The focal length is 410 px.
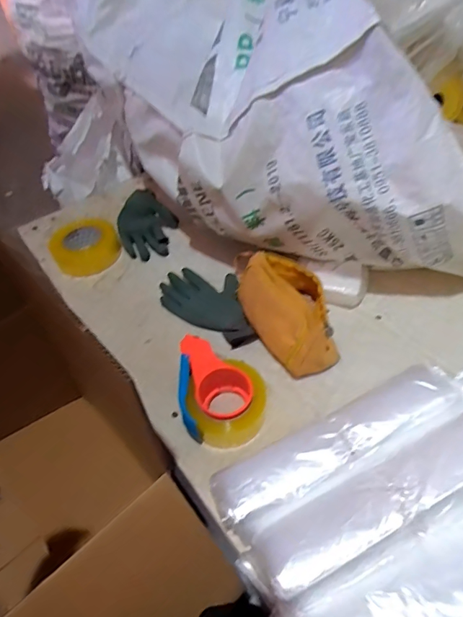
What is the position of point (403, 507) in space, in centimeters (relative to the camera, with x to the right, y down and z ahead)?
(18.4, 21.4, 44.4)

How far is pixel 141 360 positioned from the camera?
2.318 feet

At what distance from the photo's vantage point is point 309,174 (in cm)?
60.5

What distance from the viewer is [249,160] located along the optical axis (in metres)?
0.643

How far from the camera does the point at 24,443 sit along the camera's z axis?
891 mm

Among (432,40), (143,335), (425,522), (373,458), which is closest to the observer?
(425,522)

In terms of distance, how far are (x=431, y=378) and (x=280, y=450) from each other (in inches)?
9.41

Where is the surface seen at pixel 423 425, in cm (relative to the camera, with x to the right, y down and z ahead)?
(23.9, 14.5, 51.5)

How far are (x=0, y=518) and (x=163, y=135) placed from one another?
0.886 m

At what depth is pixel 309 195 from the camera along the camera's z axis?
62.3cm

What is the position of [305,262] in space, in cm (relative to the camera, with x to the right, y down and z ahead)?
(13.8, -8.7, 77.2)

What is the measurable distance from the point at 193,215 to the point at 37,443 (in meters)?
0.595

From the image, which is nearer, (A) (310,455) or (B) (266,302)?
(A) (310,455)

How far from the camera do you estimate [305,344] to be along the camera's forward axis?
1.971 ft

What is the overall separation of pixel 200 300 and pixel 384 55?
462mm

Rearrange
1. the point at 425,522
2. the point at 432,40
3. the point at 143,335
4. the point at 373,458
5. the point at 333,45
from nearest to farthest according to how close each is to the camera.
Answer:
the point at 425,522 < the point at 373,458 < the point at 333,45 < the point at 143,335 < the point at 432,40

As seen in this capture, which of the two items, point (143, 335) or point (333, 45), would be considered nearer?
point (333, 45)

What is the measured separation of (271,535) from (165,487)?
0.455 feet

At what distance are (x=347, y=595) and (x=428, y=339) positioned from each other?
1.312ft

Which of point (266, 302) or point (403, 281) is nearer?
point (266, 302)

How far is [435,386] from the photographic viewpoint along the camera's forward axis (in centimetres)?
56.4

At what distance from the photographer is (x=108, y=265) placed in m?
0.891

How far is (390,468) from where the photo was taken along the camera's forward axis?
0.480 metres
